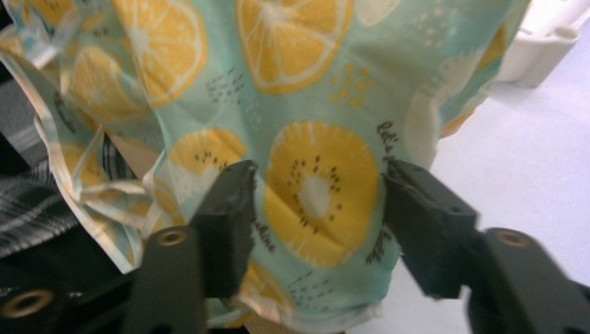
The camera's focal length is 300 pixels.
the cloth at (306, 152) depth: 0.100 m.
the tray at (548, 53) depth: 0.185 m.
point (356, 174) depth: 0.087 m.
